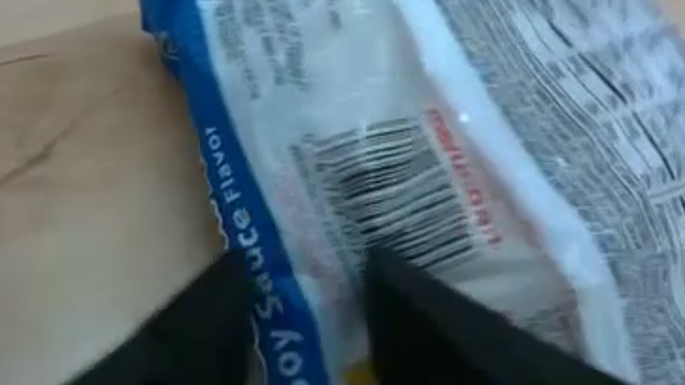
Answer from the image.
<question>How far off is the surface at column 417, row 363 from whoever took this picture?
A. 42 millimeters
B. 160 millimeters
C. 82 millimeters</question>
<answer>C</answer>
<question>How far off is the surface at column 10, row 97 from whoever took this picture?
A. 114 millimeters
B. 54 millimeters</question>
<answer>A</answer>
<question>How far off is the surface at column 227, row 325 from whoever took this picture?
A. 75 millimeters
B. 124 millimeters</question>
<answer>A</answer>
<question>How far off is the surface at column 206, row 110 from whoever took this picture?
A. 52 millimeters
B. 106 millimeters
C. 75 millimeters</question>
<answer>B</answer>
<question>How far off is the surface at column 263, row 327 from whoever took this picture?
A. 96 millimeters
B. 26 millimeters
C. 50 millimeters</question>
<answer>A</answer>
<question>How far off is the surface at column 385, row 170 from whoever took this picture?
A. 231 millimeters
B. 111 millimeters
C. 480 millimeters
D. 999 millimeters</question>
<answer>B</answer>
